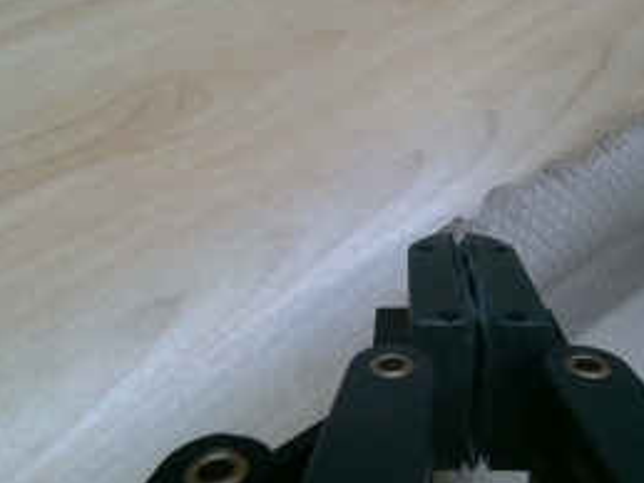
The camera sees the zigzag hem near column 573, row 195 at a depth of 11.1 centimetres.
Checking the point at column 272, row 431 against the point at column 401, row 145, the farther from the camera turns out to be the point at column 401, row 145.
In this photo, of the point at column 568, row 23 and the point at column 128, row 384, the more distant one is the point at column 568, row 23.
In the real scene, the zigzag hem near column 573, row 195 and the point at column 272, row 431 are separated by 8.9 centimetres, point to point.
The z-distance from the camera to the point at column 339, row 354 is 14.0 centimetres.
